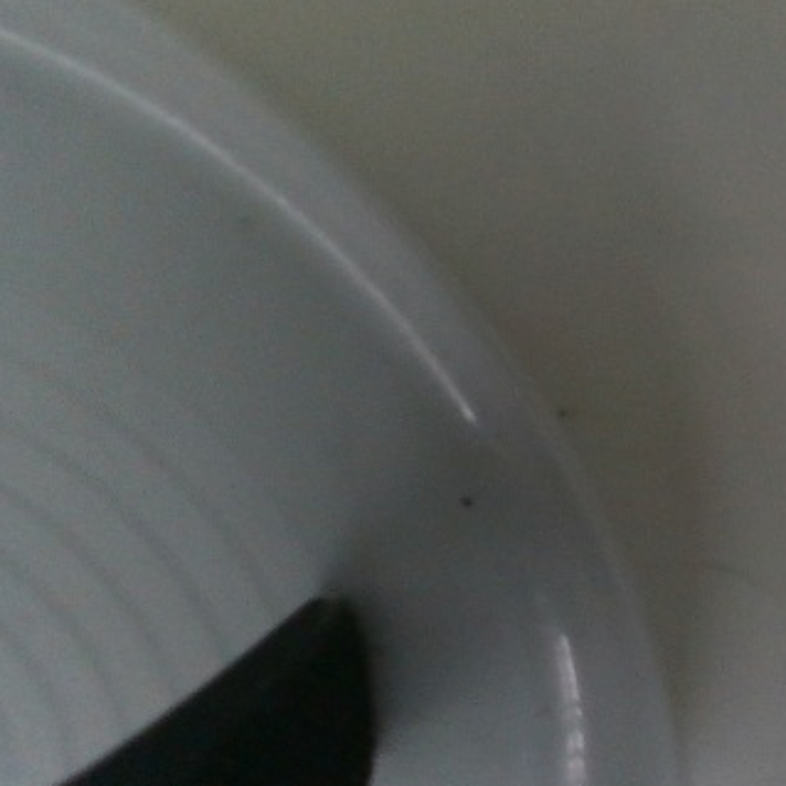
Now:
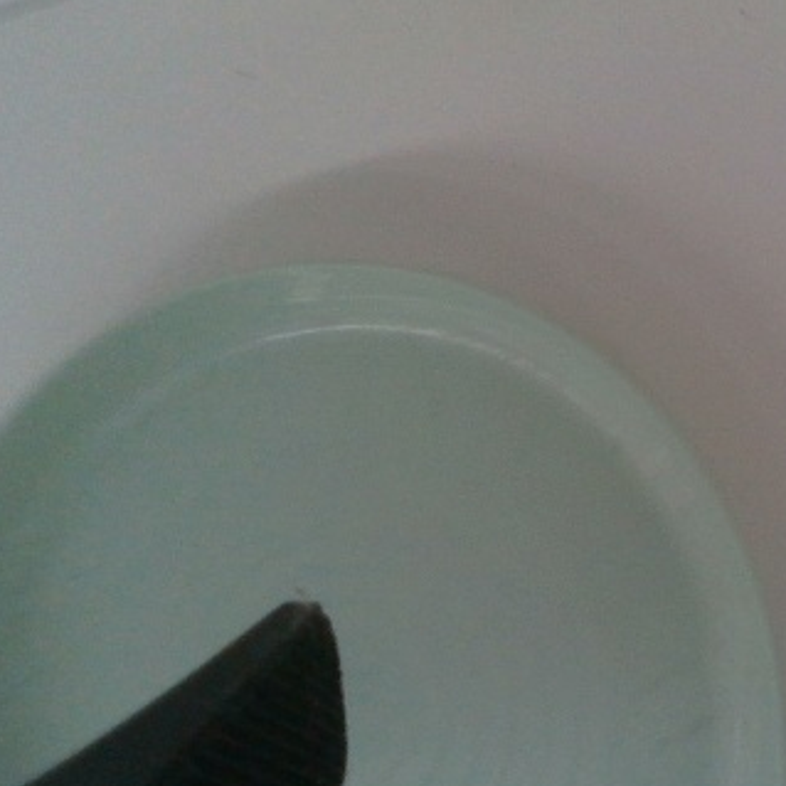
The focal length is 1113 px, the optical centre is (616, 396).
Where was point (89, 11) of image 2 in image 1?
out of view
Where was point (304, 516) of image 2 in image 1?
out of view
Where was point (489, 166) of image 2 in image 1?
out of view
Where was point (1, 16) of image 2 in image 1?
out of view
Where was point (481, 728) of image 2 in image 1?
out of view
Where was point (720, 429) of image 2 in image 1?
out of view
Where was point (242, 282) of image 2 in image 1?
out of view
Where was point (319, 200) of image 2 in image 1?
out of view
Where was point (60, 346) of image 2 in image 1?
out of view
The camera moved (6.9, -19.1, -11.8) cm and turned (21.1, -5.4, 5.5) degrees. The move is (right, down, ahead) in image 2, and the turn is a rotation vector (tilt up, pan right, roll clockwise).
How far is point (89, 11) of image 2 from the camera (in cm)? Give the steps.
Match in image 1: out of view, so can't triangulate
Depth ~ 24.9 cm
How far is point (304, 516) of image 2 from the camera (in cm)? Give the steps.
Match in image 1: out of view, so can't triangulate
Depth ~ 23.8 cm
